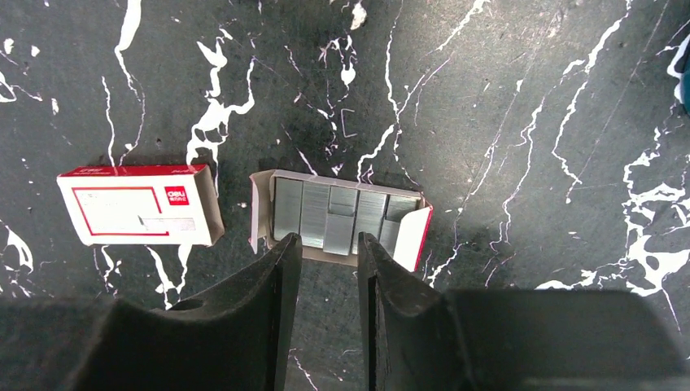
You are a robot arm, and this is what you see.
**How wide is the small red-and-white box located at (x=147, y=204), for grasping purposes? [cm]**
Something like 3.9cm.

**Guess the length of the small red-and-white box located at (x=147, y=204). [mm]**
Around 72mm, longest side.

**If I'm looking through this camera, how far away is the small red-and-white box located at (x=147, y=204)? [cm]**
Depth: 16.3cm.

